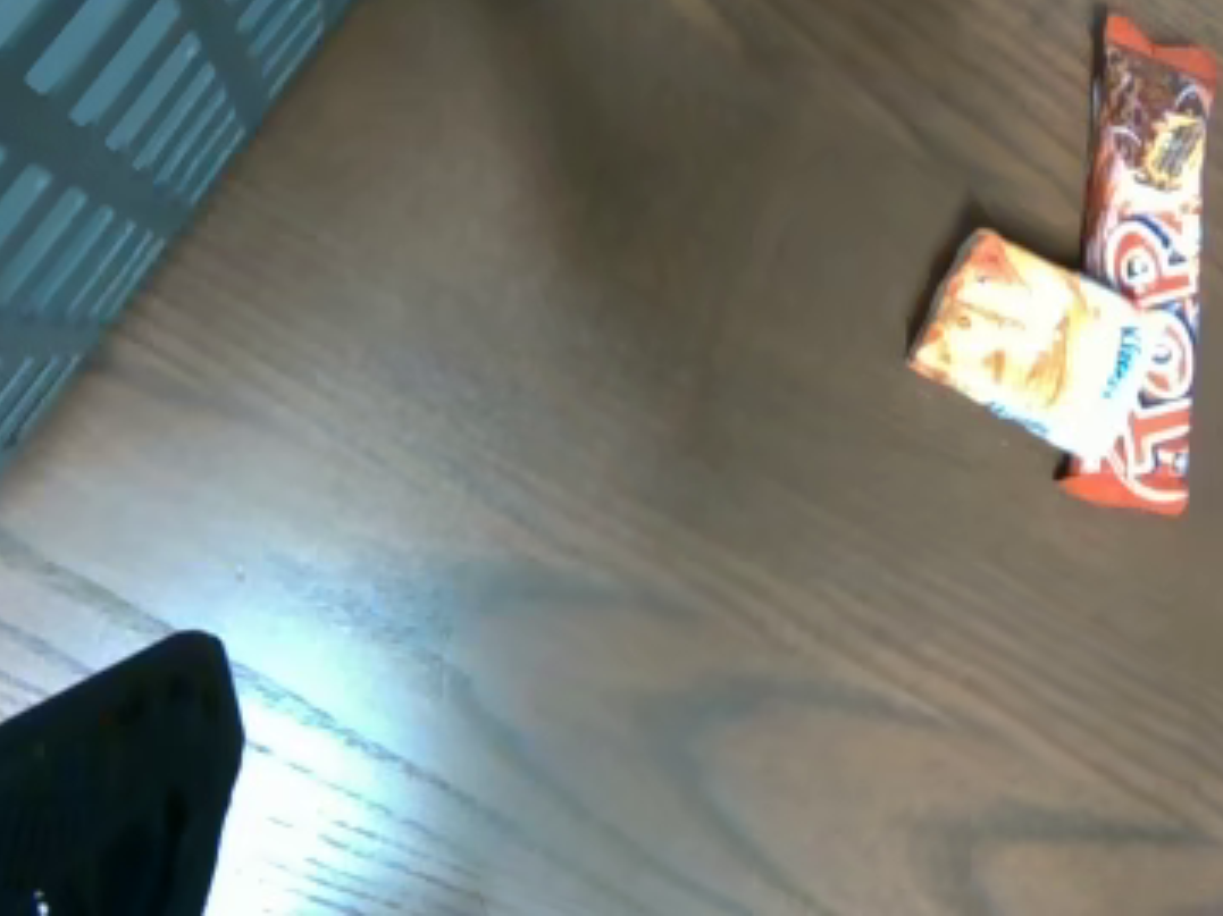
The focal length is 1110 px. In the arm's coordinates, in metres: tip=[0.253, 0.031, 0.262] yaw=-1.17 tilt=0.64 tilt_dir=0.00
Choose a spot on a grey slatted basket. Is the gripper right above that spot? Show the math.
Grey slatted basket: at (28, 110)
Going straight down, the gripper lands at: (521, 515)
Gap right in the image ≈ -0.095 m
Gap up in the image ≈ 0.075 m
Image right, in the arm's axes = (cos(yaw), sin(yaw)) = (cos(-1.17), sin(-1.17)) = (0.390, -0.921)
Image up, in the arm's axes = (-sin(yaw), cos(yaw)) = (0.921, 0.390)
Move = gap right × image right + gap up × image up = -0.095 × (0.390, -0.921) + 0.075 × (0.921, 0.390) = (0.032, 0.117) m
New position = tip + move = (0.253, 0.031) + (0.032, 0.117) = (0.285, 0.148) m
Distance to move = √(0.032² + 0.117²) = 0.121 m
Lined up (within 0.02 m)? 0.121 ≥ 0.02, so no
